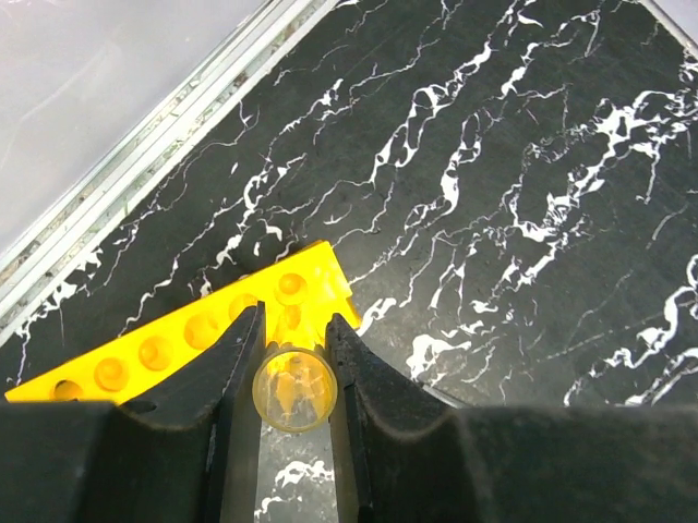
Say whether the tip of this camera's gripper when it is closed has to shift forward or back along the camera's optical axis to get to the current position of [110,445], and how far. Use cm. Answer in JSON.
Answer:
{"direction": "back", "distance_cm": 11.1}

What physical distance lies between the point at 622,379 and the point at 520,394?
0.296 feet

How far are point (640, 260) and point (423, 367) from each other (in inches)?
8.25

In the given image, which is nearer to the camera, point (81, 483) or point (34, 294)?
point (81, 483)

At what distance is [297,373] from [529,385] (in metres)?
0.36

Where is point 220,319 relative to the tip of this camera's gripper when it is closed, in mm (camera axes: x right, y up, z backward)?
(-64, -18, -145)

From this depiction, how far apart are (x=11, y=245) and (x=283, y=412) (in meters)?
0.41

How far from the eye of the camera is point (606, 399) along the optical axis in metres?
0.42

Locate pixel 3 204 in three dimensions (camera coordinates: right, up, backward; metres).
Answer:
(-0.264, 0.044, -0.334)

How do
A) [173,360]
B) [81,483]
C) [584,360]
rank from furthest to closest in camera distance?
[584,360] → [173,360] → [81,483]

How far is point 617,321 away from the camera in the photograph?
426 mm

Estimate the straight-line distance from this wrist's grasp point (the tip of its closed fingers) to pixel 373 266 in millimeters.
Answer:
253

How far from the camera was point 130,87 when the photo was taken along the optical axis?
0.35m

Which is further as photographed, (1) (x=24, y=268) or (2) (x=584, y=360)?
(2) (x=584, y=360)

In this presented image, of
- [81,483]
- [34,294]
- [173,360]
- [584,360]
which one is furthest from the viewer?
[584,360]

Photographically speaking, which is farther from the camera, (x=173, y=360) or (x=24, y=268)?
(x=24, y=268)

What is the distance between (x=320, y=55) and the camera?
0.39 m

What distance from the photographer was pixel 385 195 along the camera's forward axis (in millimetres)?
400

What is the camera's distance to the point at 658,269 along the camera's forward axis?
43.0 centimetres

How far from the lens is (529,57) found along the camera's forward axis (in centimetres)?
41.7

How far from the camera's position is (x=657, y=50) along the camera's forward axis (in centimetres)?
43.1

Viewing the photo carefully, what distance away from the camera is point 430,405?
3.16 inches

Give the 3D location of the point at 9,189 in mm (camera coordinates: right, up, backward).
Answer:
(-253, 54, -326)

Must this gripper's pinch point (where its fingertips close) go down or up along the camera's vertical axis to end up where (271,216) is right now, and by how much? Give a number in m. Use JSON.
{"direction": "up", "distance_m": 0.057}

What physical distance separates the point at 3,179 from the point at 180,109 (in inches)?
5.79

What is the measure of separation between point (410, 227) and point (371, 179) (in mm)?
52

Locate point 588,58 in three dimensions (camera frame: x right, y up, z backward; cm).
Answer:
(20.4, 17.4, -42.4)
